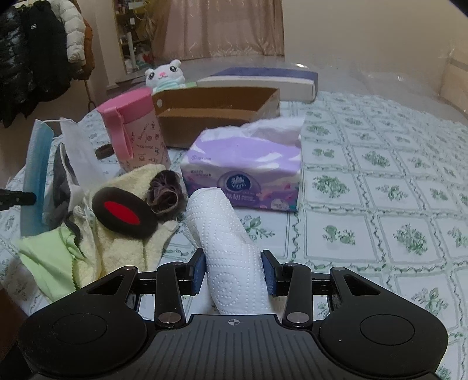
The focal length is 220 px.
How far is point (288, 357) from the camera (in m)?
0.041
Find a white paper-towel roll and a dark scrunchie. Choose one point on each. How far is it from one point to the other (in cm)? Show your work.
White paper-towel roll: pixel (225, 234), depth ≈ 12.9 cm
Dark scrunchie: pixel (162, 194), depth ≈ 24.3 cm
Gap across the image ≈ 8.2 cm
Depth gap = 24.3 - 12.9 = 11.4 cm
Straight-line distance = √(gap across the image² + depth gap²) = √(8.2² + 11.4²) = 14.0 cm
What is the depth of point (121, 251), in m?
0.201
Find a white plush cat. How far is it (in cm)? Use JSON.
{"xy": [164, 74], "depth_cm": 56.9}
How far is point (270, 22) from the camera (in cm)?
144.3
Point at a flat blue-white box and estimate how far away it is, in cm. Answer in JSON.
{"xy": [263, 80], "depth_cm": 53.7}
